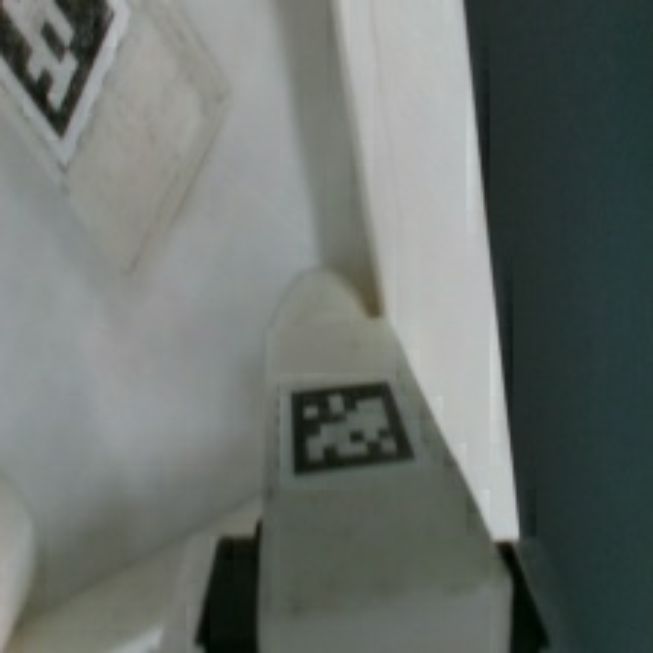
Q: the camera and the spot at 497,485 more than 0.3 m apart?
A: Nope
